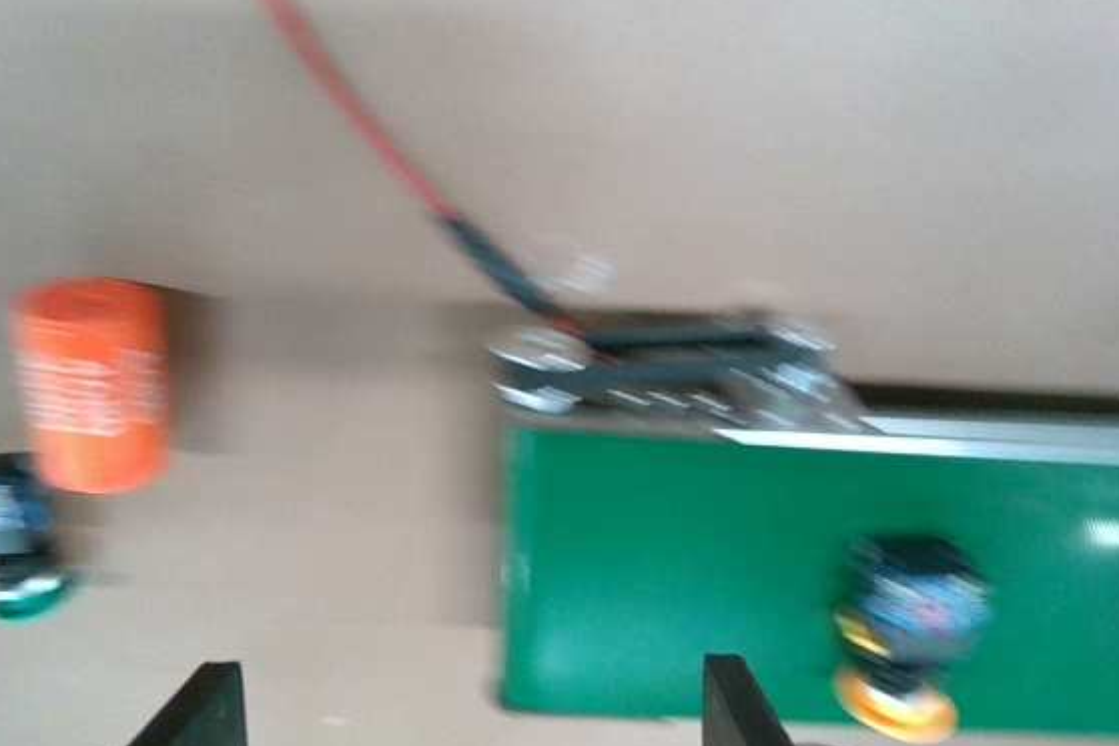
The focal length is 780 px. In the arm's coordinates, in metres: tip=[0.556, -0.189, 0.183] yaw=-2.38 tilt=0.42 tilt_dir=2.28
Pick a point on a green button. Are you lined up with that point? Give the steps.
Green button: at (3, 530)
Where the gripper would land: (504, 386)
Gap right in the picture ~ -0.237 m
Gap up in the picture ~ -0.095 m
Picture right, in the arm's axes = (cos(yaw), sin(yaw)) = (cos(-2.38), sin(-2.38)) = (-0.724, -0.690)
Picture up, in the arm's axes = (-sin(yaw), cos(yaw)) = (0.690, -0.724)
Move = gap right * picture right + gap up * picture up = -0.237 * (-0.724, -0.690) + (-0.095) * (0.690, -0.724) = (0.106, 0.232) m
Goal = tip + move = (0.556, -0.189) + (0.106, 0.232) = (0.662, 0.043) m
Length of the move = sqrt(0.106**2 + 0.232**2) = 0.255 m
Lined up (within 0.02 m)? 0.255 >= 0.02, so no
